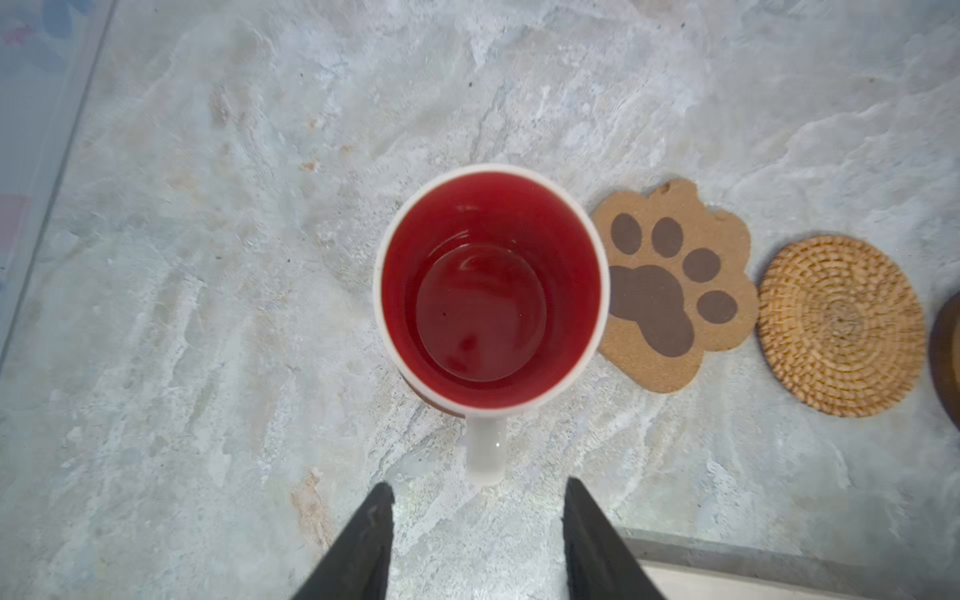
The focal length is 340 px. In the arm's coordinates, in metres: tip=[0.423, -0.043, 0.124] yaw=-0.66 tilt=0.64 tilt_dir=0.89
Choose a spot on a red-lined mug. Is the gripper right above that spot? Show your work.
Red-lined mug: pixel (491, 273)
Where the gripper would land: (467, 432)
Offset right in the image ≈ 0.015 m
Offset up in the image ≈ 0.088 m
Image right, in the arm's axes = (cos(yaw), sin(yaw)) = (cos(-0.66), sin(-0.66)) = (0.790, -0.613)
Image up, in the arm's axes = (-sin(yaw), cos(yaw)) = (0.613, 0.790)
Move = offset right * image right + offset up * image up = 0.015 * (0.790, -0.613) + 0.088 * (0.613, 0.790) = (0.066, 0.060) m
New position = tip + move = (0.423, -0.043) + (0.066, 0.060) = (0.489, 0.017) m
Distance to move = sqrt(0.066^2 + 0.060^2) = 0.089 m
Lined up (within 0.02 m)? 0.089 >= 0.02, so no
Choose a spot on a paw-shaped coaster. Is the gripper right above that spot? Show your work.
Paw-shaped coaster: pixel (678, 251)
Where the gripper would land: (467, 432)
Offset right in the image ≈ 0.133 m
Offset up in the image ≈ 0.102 m
Image right, in the arm's axes = (cos(yaw), sin(yaw)) = (cos(-0.66), sin(-0.66)) = (0.790, -0.613)
Image up, in the arm's axes = (-sin(yaw), cos(yaw)) = (0.613, 0.790)
Move = offset right * image right + offset up * image up = 0.133 * (0.790, -0.613) + 0.102 * (0.613, 0.790) = (0.168, -0.001) m
New position = tip + move = (0.423, -0.043) + (0.168, -0.001) = (0.591, -0.044) m
Distance to move = sqrt(0.168^2 + (-0.001)^2) = 0.168 m
Lined up (within 0.02 m)? 0.168 >= 0.02, so no
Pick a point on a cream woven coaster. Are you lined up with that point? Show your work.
Cream woven coaster: pixel (841, 313)
Where the gripper would land: (467, 432)
Offset right in the image ≈ 0.236 m
Offset up in the image ≈ 0.065 m
Image right, in the arm's axes = (cos(yaw), sin(yaw)) = (cos(-0.66), sin(-0.66)) = (0.790, -0.613)
Image up, in the arm's axes = (-sin(yaw), cos(yaw)) = (0.613, 0.790)
Move = offset right * image right + offset up * image up = 0.236 * (0.790, -0.613) + 0.065 * (0.613, 0.790) = (0.226, -0.093) m
New position = tip + move = (0.423, -0.043) + (0.226, -0.093) = (0.649, -0.136) m
Distance to move = sqrt(0.226^2 + (-0.093)^2) = 0.244 m
Lined up (within 0.02 m)? 0.244 >= 0.02, so no
